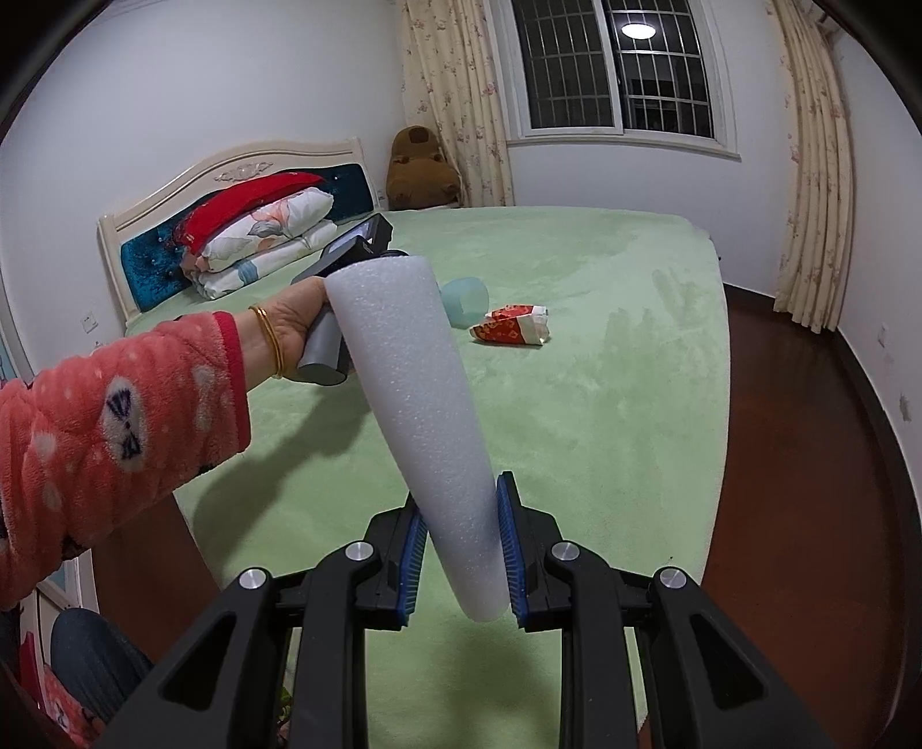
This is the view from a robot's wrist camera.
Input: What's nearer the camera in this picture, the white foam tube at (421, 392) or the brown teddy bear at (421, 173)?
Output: white foam tube
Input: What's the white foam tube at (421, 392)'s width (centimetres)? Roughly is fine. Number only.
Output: 3
